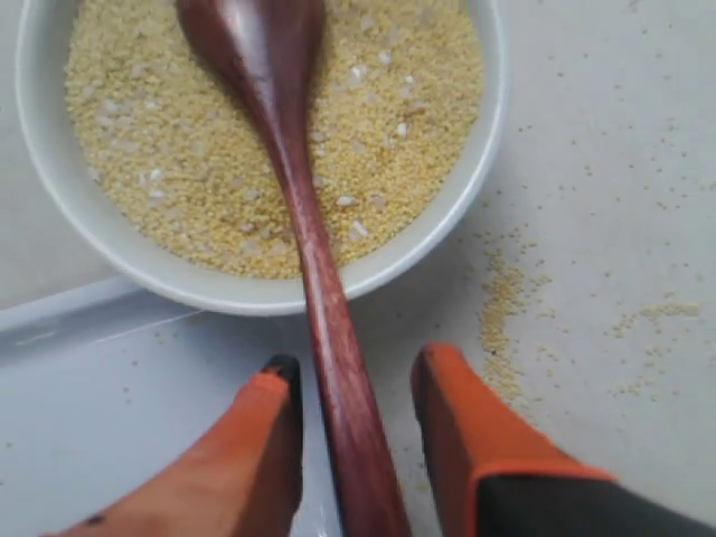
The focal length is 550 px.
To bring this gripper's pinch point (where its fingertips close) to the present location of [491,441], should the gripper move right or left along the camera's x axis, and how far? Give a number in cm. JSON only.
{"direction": "right", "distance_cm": 1.8}

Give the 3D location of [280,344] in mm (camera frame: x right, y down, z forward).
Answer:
(-26, 34, 191)

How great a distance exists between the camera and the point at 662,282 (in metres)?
0.201

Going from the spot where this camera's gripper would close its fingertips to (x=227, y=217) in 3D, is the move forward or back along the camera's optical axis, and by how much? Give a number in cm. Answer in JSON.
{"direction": "forward", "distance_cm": 3.3}

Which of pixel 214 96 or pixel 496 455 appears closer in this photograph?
pixel 496 455

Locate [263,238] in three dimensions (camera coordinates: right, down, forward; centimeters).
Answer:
(-2.6, -0.2, 15.4)

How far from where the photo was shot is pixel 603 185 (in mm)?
203

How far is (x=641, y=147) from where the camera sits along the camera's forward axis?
20.4 cm

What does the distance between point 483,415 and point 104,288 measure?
140 millimetres

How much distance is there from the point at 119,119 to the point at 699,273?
0.200m

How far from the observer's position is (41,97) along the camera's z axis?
0.144 m

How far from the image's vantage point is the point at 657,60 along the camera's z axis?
0.206 metres

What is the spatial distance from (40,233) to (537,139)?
0.179 meters

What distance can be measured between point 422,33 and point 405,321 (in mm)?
97

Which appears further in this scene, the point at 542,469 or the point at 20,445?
the point at 20,445

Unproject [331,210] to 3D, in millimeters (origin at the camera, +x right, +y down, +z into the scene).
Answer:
(-7, -10, 153)

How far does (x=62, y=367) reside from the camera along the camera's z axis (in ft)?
0.617

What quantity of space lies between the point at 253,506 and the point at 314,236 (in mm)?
76

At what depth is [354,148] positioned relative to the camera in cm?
15.4

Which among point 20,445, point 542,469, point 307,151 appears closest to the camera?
point 542,469

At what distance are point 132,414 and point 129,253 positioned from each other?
0.073 m

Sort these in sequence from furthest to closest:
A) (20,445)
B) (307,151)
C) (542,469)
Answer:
(20,445)
(307,151)
(542,469)

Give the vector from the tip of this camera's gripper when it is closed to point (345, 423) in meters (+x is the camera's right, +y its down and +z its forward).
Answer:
(-0.004, 0.005, -0.001)

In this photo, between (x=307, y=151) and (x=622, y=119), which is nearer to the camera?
(x=307, y=151)

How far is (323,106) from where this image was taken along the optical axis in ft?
0.506

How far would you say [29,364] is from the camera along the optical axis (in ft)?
0.615

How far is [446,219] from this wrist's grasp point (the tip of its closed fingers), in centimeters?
5.2
